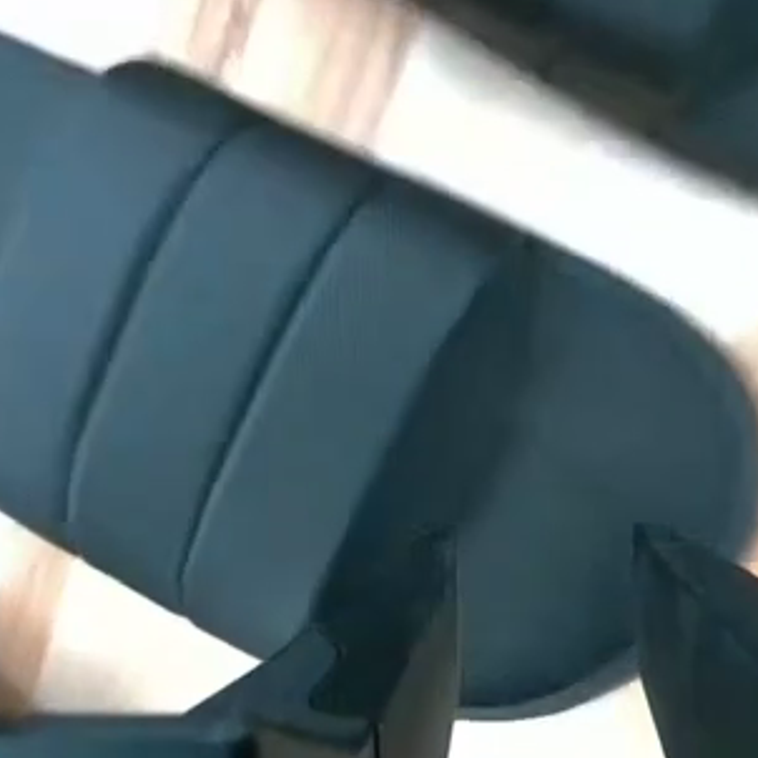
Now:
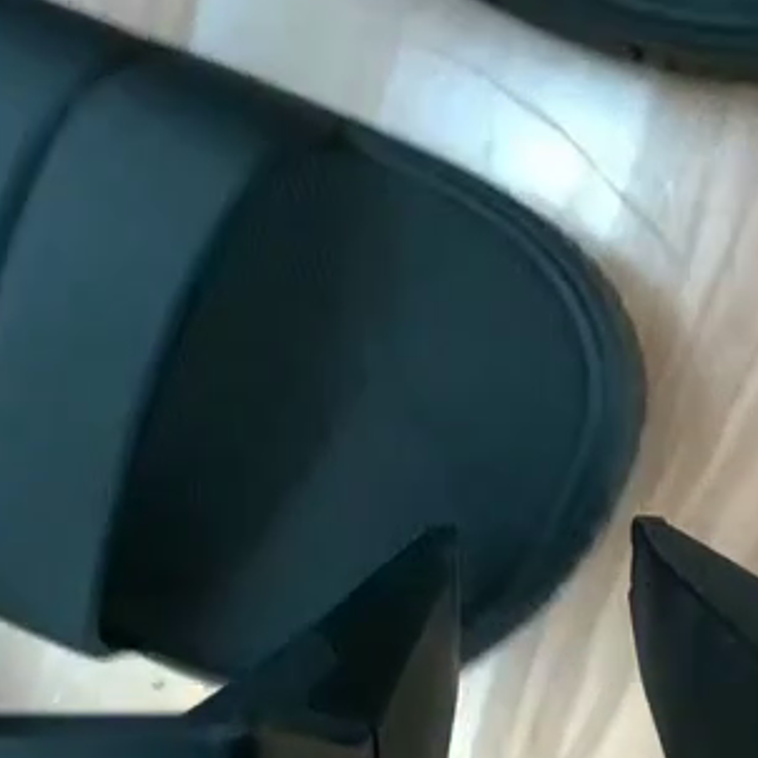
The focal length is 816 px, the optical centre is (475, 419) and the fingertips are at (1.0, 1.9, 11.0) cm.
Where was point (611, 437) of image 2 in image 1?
[733, 505]
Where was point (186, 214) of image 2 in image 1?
[428, 311]
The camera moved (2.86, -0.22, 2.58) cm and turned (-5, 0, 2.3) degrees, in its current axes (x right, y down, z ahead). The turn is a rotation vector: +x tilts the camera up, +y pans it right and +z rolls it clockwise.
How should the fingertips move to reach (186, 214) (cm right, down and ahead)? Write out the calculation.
In image 1: (428, 311)
Lens distortion: small
Without the rotation = (428, 311) rotated by (5, 0, -2.3) degrees = (421, 240)
Disparity in x = 421 - 186 = 235 px
Pixels from centre = 421 - 475 = -54 px
Depth = (focal length * move right - pixels from centre * move ahead) / disparity = (816 * 2.86 - (-54) * 2.58) / 235 = (2333.76 - (-139.32)) / 235 = 2473.08 / 235 = 10.5 cm
Right of the camera = (x - centre x) * depth / focal length = (186 - 475) * 10.5 / 816 = -3.7 cm
Down from the camera = (y - centre y) * depth / focal length = (214 - 419) * 10.5 / 816 = -2.6 cm
Offset = (right, down, depth) - fingertips = (-3.7, -2.6, 10.5) - (1.0, 1.9, 11.0) = (-4.7, -4.5, -0.5) cm
If I closed now, would that point be between the fingertips? no
